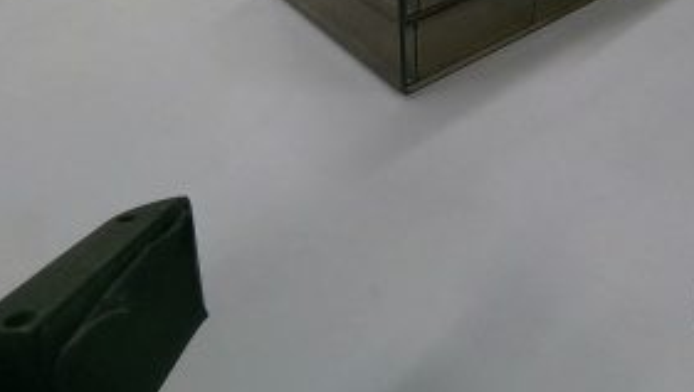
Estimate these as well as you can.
Q1. What is the Euclidean distance between point x=547, y=205 and point x=566, y=1?
a) 5.6 cm
b) 19.4 cm
c) 12.8 cm
d) 8.5 cm
A1. c

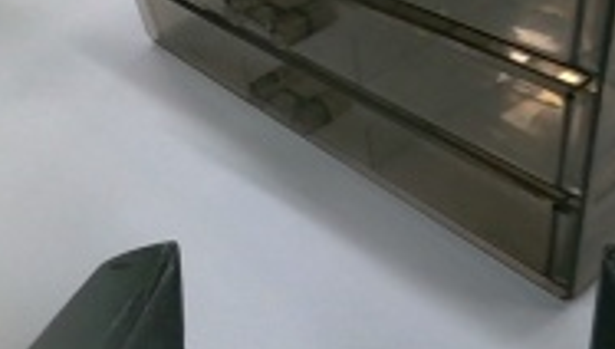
Q2. What is the Euclidean distance between point x=294, y=255 and point x=567, y=41?
a) 6.0 cm
b) 10.8 cm
A2. b

